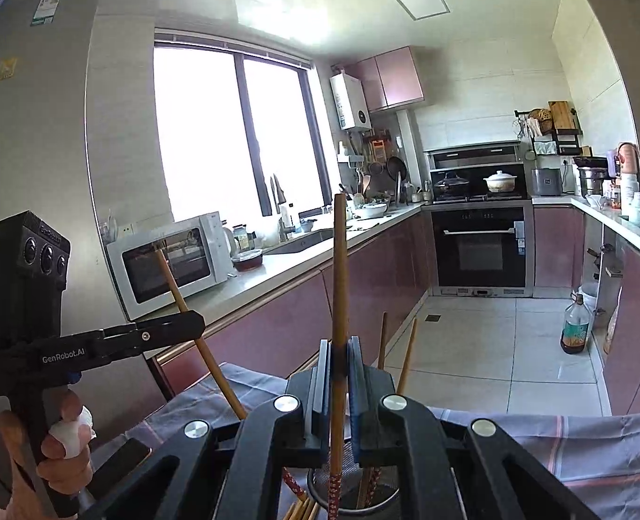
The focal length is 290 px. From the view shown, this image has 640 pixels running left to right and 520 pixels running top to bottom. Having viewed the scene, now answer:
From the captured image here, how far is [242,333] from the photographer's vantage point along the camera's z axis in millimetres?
834

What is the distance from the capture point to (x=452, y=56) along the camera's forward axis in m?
2.01

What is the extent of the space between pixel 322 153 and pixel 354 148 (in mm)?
331

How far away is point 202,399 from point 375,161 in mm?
2570

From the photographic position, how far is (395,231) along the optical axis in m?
1.80

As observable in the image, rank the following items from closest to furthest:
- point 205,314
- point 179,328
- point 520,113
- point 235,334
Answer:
point 179,328 < point 205,314 < point 235,334 < point 520,113

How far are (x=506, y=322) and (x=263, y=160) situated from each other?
2.01 meters

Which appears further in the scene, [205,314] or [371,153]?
[371,153]

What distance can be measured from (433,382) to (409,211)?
3.894 ft

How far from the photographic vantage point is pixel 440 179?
95.82 inches

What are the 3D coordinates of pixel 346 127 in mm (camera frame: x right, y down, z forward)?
(217, -1160, 2324)

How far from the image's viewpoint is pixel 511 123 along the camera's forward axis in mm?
1932

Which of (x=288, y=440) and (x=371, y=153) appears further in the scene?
(x=371, y=153)

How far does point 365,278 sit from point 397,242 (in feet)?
1.58

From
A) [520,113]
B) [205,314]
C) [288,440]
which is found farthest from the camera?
[520,113]

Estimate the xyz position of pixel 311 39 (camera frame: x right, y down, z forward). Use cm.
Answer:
(-9.6, -177.0, 181.4)

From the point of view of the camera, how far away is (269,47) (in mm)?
1722

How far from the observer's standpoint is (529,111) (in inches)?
70.29

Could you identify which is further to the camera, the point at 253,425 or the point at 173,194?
the point at 173,194

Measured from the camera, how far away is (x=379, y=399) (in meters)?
0.08

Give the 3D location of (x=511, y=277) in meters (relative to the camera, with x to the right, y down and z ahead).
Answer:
(1.495, 0.115, 1.896)

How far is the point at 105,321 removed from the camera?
445 millimetres

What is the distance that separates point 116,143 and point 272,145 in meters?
1.18
